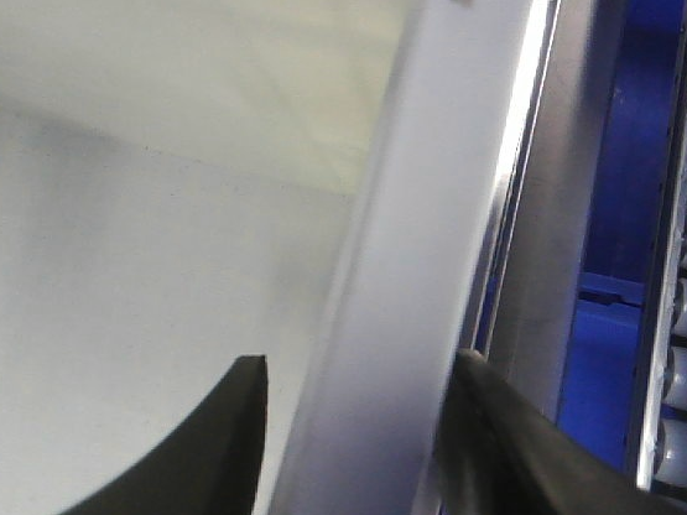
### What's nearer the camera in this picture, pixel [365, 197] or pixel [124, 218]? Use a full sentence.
From the camera's viewpoint, the closer of pixel [365, 197] and pixel [124, 218] is pixel [365, 197].

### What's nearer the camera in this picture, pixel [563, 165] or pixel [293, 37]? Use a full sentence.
From the camera's viewpoint, the closer of pixel [563, 165] and pixel [293, 37] is pixel [293, 37].

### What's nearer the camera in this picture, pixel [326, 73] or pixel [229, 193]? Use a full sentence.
From the camera's viewpoint, the closer of pixel [326, 73] and pixel [229, 193] is pixel [326, 73].

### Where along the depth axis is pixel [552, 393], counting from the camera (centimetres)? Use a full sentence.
The distance between the lens and pixel [552, 393] is 27.9 cm.

